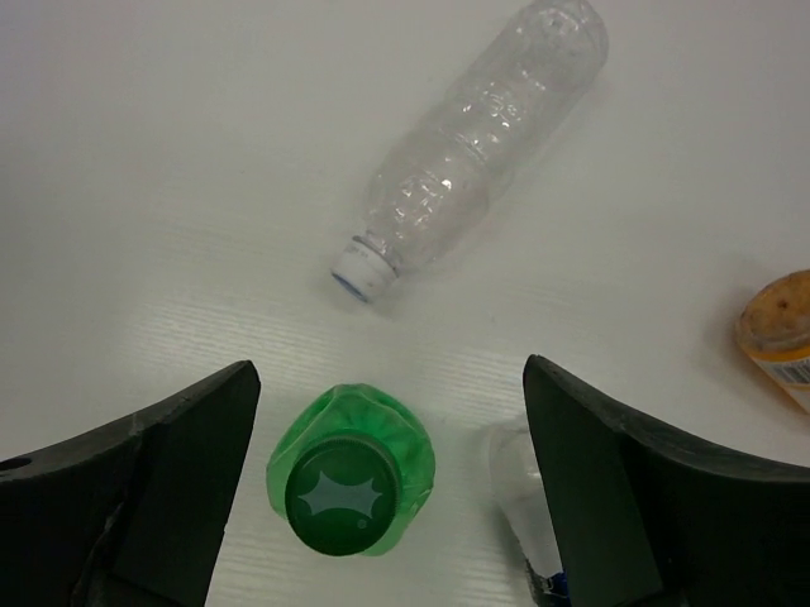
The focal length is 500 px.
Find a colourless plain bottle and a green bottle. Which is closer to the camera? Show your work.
Colourless plain bottle: at (439, 180), depth ~ 26.2 cm
Green bottle: at (352, 467), depth ~ 12.6 cm
Depths: 12.6 < 26.2
Answer: green bottle
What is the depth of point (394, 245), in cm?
26.4
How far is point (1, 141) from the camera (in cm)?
30.3
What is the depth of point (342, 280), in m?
0.26
